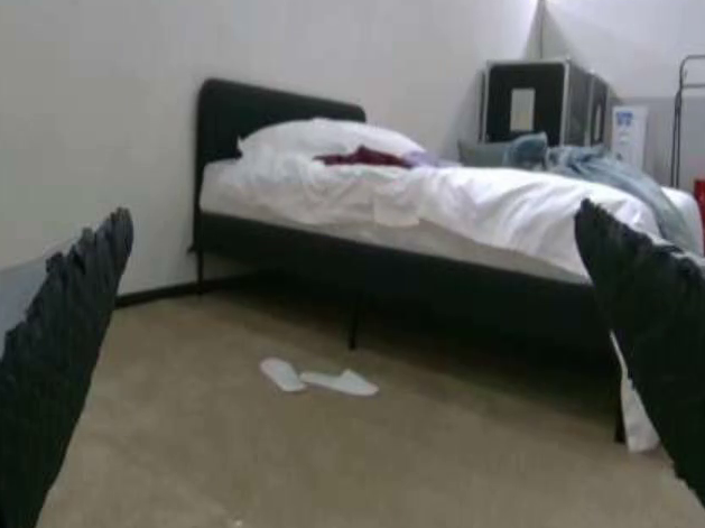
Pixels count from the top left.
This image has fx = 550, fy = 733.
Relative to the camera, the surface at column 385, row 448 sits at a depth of 1.48 m.
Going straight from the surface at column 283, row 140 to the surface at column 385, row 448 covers 1.52 m.
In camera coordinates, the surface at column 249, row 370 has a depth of 1.89 m.
